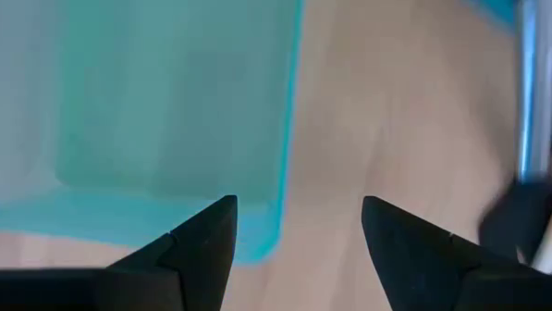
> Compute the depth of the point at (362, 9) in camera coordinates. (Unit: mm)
Around 197 mm.
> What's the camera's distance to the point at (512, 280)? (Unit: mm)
Close to 51 mm.
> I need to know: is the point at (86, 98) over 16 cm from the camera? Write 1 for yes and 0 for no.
1
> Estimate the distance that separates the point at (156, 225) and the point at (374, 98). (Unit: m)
Around 0.179 m, point to point.
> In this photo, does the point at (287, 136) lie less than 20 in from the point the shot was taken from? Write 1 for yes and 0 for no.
1
